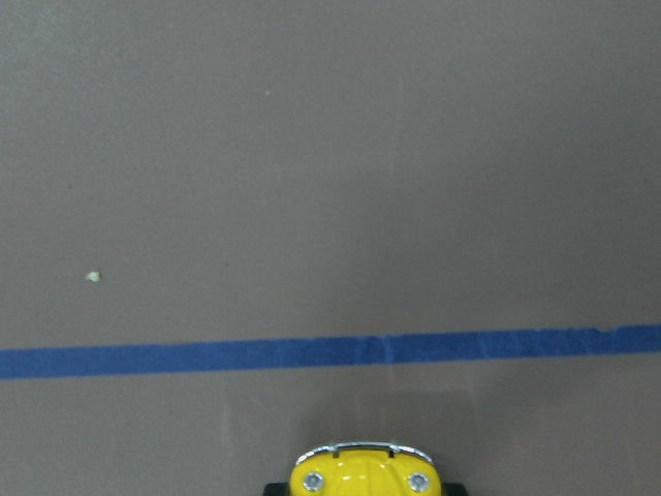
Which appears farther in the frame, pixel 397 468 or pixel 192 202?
pixel 192 202

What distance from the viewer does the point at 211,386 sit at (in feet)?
0.546

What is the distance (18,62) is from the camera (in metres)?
0.167

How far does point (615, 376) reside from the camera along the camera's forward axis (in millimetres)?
173

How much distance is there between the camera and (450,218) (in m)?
0.173

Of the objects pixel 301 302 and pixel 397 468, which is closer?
pixel 397 468

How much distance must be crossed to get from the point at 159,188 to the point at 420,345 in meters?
0.107

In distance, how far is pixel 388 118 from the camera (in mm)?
173

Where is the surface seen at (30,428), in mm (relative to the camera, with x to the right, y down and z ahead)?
(-102, 61, 163)

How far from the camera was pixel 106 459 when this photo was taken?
163 mm

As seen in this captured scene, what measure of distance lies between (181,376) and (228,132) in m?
0.087

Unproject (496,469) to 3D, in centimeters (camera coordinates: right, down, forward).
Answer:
(5.9, 7.8, 17.0)

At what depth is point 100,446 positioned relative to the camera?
164mm

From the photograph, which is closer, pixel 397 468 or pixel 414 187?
pixel 397 468

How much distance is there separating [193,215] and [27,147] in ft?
0.204

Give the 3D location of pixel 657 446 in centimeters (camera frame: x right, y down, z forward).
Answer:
(11.9, 7.2, 17.3)

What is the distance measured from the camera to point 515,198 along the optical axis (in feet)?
0.571

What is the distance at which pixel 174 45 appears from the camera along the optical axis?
17.0cm

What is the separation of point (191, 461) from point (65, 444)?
0.043 meters

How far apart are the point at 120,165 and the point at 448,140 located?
0.117 metres

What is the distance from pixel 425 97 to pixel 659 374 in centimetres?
13.2
